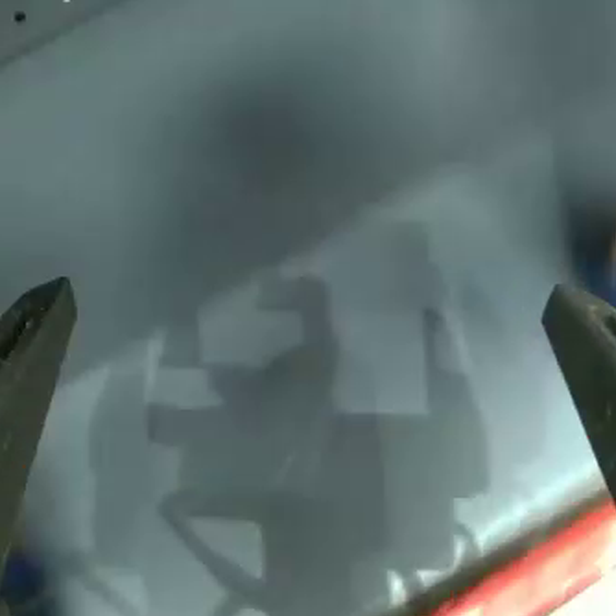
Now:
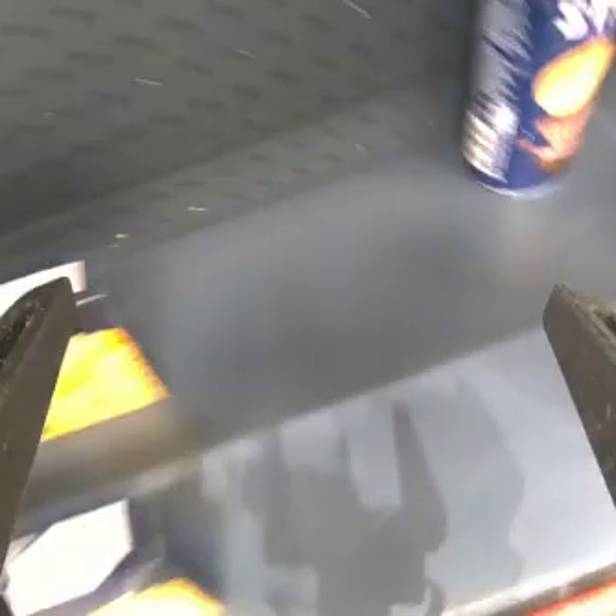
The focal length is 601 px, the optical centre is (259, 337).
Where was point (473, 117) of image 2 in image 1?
out of view
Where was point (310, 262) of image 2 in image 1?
[118, 112]
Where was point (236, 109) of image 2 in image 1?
out of view
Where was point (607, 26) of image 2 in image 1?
out of view
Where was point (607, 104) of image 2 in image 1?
out of view
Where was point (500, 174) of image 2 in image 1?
out of view
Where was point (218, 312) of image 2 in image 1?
out of view
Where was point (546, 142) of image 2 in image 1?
out of view
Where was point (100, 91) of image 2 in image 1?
out of view
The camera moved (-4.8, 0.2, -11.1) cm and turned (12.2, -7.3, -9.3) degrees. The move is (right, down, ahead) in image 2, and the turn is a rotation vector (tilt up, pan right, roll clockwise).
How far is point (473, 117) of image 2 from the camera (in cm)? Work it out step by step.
In image 1: out of view, so can't triangulate
Depth by eye ≈ 37.8 cm
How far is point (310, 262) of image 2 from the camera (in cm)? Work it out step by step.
In image 1: (118, 112)
Lens distortion: small
Without the rotation = (118, 112) rotated by (-12.2, 7.3, 9.3) degrees = (228, 239)
Disparity in x = 228 - 310 = -82 px
Pixels from centre = 228 - 259 = -31 px
Depth = (focal length * move right - pixels from centre * move ahead) / disparity = (601 * (-4.8) - (-31) * (-11.1)) / (-82) = (-2884.8 - 344.1) / (-82) = -3228.9 / (-82) = 39.4 cm
